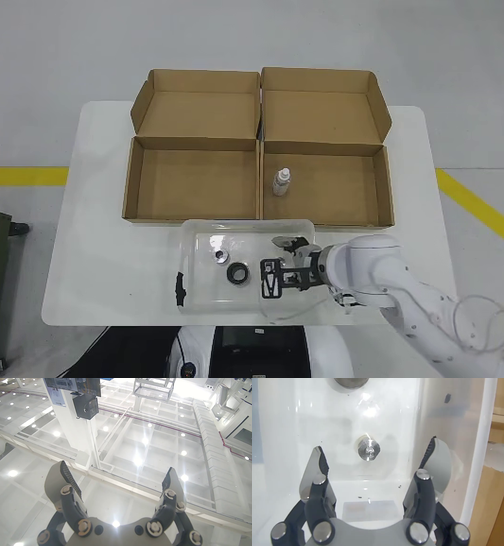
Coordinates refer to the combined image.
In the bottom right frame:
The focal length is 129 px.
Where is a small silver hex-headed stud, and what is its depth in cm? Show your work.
Pixel: (368, 449)
Opposite edges: (359, 455), (375, 440)
Span in the image = √((375 − 359)² + (455 − 440)²) = 22 px
Real span ≈ 2.5 cm
Depth = focal length × real span ÷ span in the image = 129 × 2.5 ÷ 22 = 14.7 cm
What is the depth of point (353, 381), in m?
0.14
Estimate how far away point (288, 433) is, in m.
0.17
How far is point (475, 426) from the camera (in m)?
0.10
